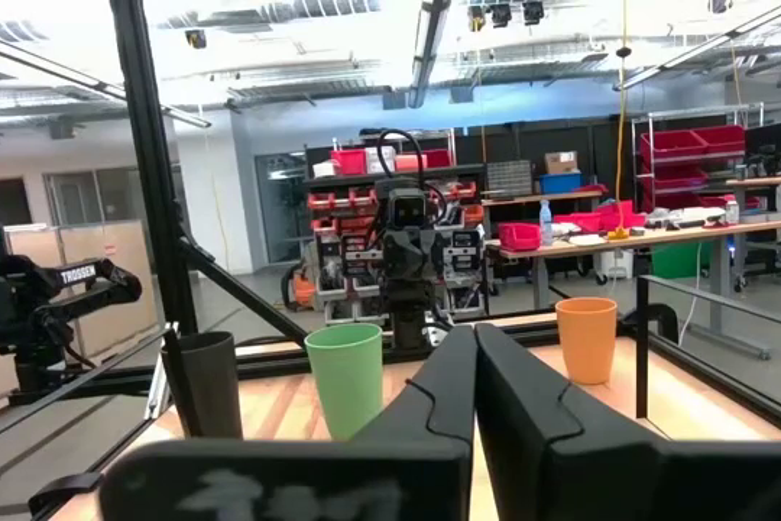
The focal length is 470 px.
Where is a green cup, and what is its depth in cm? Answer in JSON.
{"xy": [339, 361], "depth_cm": 48.5}
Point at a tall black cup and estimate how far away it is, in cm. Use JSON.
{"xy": [200, 361], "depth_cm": 48.6}
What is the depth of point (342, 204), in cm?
234.0
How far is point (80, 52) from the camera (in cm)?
398.9
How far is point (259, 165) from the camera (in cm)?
532.4
